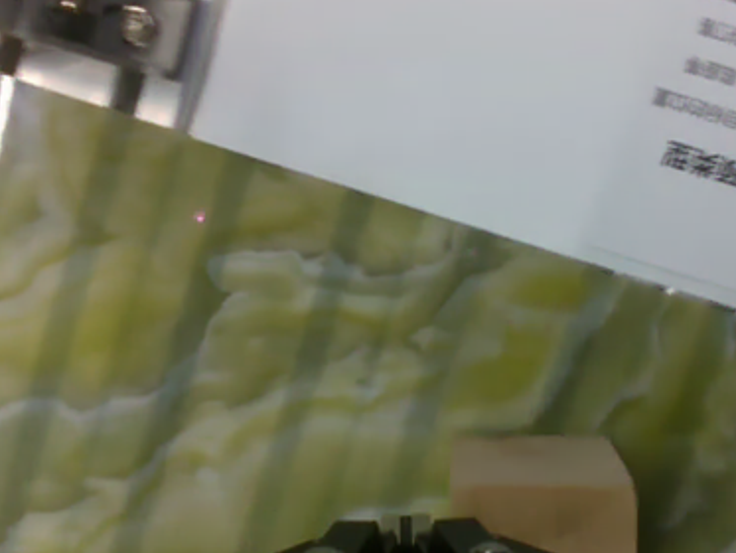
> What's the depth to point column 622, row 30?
Relative to the camera, point column 622, row 30 sits at a depth of 26.9 centimetres.
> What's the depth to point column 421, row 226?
Relative to the camera, point column 421, row 226 sits at a depth of 28.0 centimetres.
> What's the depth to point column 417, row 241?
Relative to the camera, point column 417, row 241 sits at a depth of 28.1 centimetres.
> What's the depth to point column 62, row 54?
Relative to the camera, point column 62, row 54 sits at a depth of 28.9 centimetres.
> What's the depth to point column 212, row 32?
Relative to the camera, point column 212, row 32 sits at a depth of 28.3 centimetres.
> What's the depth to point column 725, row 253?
Relative to the camera, point column 725, row 253 sits at a depth of 27.0 centimetres.
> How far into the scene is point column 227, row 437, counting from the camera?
Point column 227, row 437 is at a depth of 29.2 centimetres.
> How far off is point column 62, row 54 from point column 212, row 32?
Measured point to point, point column 212, row 32 and point column 62, row 54 are 4.8 centimetres apart.
